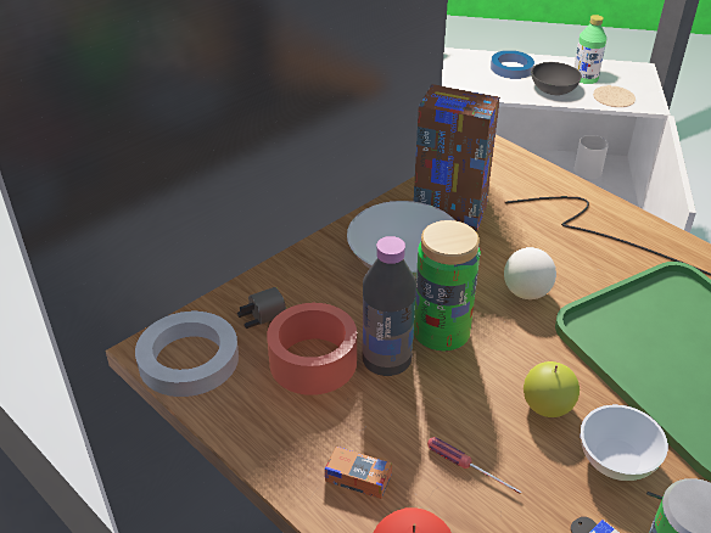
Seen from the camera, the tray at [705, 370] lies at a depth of 98.8 centimetres.
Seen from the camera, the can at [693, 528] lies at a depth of 69.3 centimetres.
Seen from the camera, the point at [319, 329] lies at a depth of 102.5 centimetres.
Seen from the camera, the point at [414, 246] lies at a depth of 116.5 centimetres.
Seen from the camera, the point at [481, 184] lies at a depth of 114.3 centimetres.
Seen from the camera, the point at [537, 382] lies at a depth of 91.4 centimetres.
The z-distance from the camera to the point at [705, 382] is 97.3 centimetres.
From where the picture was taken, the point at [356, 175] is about 140.8 centimetres away.
